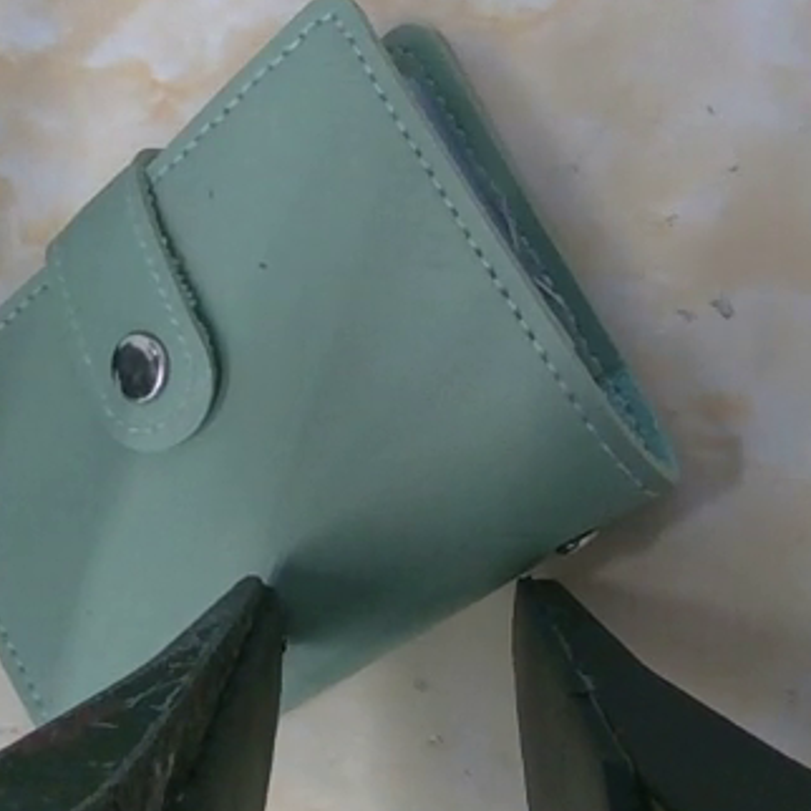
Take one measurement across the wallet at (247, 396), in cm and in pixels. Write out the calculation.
Physical span ≈ 7.7 cm
Endpoints: (121, 171), (389, 647)
Span in the image = √((389 - 121)² + (647 - 171)²) = 546 px
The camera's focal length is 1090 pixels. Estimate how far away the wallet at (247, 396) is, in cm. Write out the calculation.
Distance from the camera = focal length × physical span / span in the image = 1090 × 7.7 / 546 = 15.4 cm
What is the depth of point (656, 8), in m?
0.14
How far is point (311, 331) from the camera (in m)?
0.14
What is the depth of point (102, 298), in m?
0.16
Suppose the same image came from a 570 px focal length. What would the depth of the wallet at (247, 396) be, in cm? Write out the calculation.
Distance from the camera = focal length × physical span / span in the image = 570 × 7.7 / 546 = 8.0 cm
